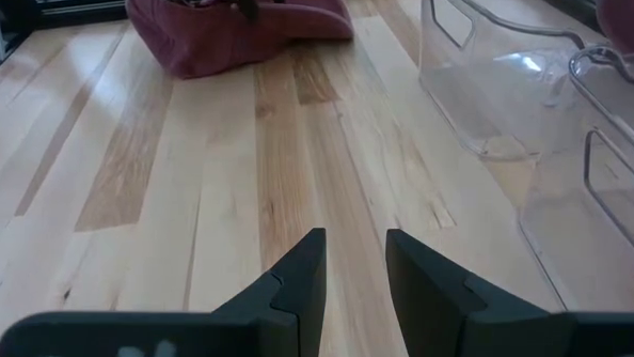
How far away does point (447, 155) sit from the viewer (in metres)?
0.274

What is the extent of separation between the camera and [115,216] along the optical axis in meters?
0.257

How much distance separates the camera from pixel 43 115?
1.170ft

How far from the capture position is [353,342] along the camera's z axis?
18.3 centimetres

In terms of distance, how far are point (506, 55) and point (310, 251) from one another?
0.195m

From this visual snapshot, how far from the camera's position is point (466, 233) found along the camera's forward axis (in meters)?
0.224

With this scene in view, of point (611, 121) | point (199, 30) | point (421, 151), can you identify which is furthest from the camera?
point (199, 30)

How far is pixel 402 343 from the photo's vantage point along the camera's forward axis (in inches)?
7.10

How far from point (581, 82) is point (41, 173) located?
38.2 cm

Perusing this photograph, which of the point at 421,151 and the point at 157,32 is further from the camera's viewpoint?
the point at 157,32

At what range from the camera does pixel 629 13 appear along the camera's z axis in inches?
12.58

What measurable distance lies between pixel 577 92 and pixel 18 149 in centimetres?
42.6

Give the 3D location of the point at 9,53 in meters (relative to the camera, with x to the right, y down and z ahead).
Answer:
(-0.410, -0.165, 0.466)

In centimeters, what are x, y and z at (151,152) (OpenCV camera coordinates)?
(-14.5, -2.3, 30.4)

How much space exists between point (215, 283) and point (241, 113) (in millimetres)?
175

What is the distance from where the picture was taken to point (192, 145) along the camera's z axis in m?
0.306

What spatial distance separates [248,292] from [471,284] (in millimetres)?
43

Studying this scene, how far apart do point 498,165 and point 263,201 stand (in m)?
0.182

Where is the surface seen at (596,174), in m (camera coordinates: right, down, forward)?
(0.123, -0.002, 0.149)

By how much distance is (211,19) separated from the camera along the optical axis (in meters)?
0.345

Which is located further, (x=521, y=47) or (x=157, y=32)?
(x=157, y=32)

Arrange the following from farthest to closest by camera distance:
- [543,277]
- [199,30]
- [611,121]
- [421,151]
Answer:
1. [199,30]
2. [421,151]
3. [543,277]
4. [611,121]

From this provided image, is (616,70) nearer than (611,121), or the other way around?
(611,121)
